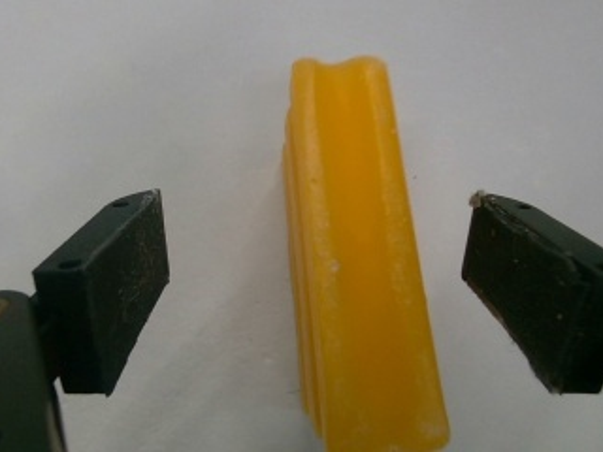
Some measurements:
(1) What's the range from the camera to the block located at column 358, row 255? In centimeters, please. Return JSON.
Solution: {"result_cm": 10.8}
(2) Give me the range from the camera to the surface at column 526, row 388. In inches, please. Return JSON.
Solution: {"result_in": 6.5}
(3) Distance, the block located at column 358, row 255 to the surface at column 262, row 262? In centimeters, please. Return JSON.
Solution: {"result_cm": 7.3}
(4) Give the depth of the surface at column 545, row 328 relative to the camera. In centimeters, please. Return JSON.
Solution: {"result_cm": 8.0}
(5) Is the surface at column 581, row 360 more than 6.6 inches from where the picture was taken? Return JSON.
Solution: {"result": false}
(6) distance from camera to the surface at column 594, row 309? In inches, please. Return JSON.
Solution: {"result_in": 2.8}
